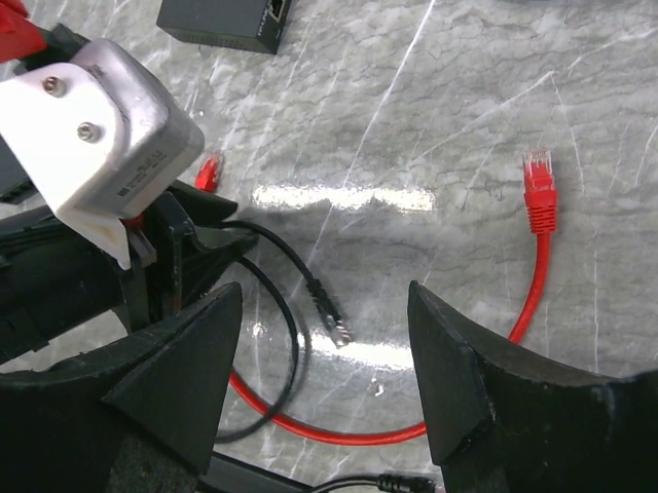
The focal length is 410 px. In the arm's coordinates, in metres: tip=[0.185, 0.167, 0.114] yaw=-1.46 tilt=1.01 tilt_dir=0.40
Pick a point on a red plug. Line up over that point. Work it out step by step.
Red plug: pixel (540, 195)
Spot straight below the gripper: (403, 286)
Gap right in the image ≈ 0.076 m
Gap up in the image ≈ 0.047 m
Image right, in the arm's axes = (cos(yaw), sin(yaw)) = (cos(-1.46), sin(-1.46)) = (0.111, -0.994)
Image up, in the arm's axes = (-sin(yaw), cos(yaw)) = (0.994, 0.111)
Move = gap right × image right + gap up × image up = 0.076 × (0.111, -0.994) + 0.047 × (0.994, 0.111) = (0.055, -0.070) m
Target = tip + move = (0.185, 0.167) + (0.055, -0.070) = (0.240, 0.097) m
Length of the move = √(0.055² + (-0.070)²) = 0.089 m
Lined up before moving (within 0.02 m)? 0.089 ≥ 0.02, so no
